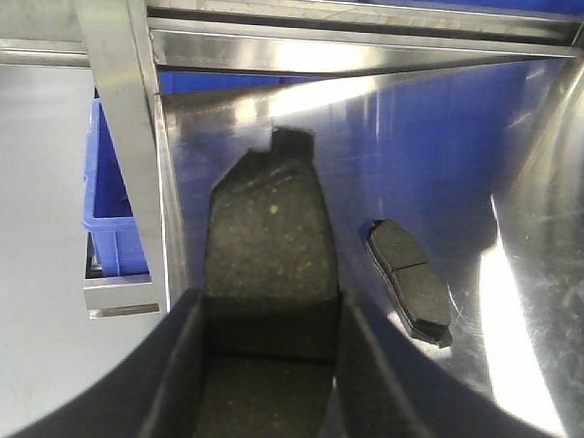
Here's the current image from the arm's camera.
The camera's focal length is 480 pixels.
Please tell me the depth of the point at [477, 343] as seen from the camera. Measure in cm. 34.5 centimetres
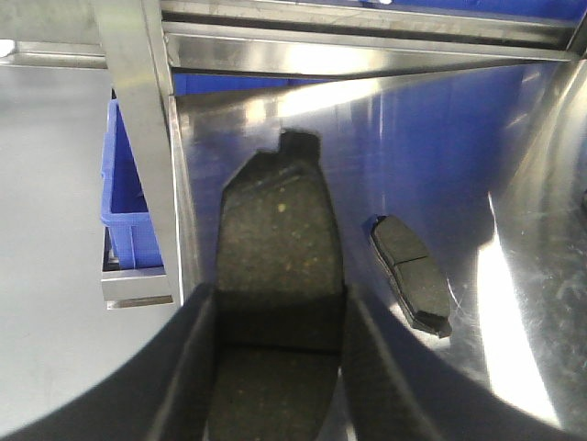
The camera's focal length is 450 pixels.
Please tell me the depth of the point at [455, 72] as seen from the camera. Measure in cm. 59.2 centimetres
